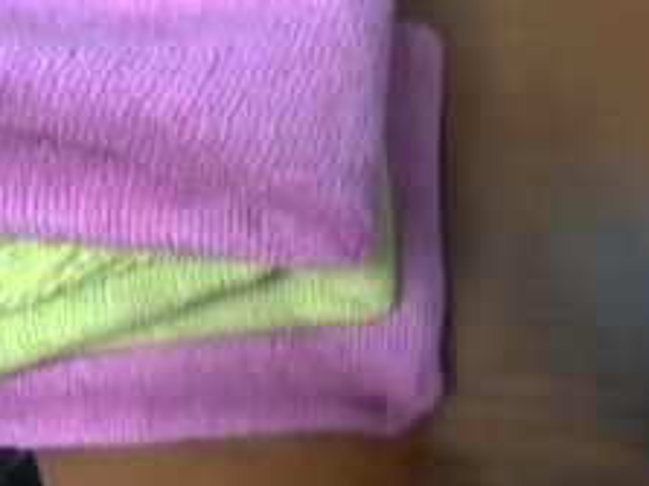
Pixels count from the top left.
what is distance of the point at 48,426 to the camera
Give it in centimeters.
24.4 centimeters
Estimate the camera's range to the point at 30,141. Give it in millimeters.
184 millimeters
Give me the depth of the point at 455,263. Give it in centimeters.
26.2 centimeters
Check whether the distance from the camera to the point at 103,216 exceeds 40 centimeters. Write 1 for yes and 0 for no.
0
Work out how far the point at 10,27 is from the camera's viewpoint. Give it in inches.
7.0 inches
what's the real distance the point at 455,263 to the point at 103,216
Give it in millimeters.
111 millimeters
